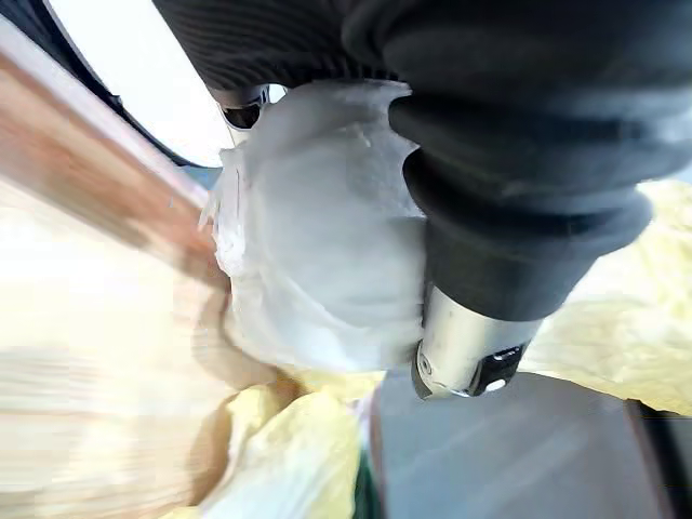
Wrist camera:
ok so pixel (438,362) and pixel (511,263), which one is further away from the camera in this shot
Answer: pixel (438,362)
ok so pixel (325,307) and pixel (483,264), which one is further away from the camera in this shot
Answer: pixel (325,307)
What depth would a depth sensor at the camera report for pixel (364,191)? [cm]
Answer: about 8.8cm
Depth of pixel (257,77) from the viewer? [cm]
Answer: about 9.7cm
